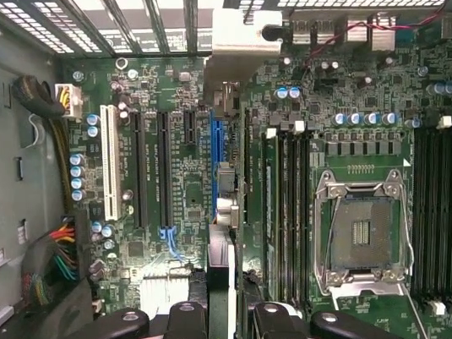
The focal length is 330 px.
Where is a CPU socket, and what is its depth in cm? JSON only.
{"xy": [362, 251], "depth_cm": 27.0}
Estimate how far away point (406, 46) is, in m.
0.260
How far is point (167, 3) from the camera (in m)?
0.170
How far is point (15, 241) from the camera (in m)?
0.195
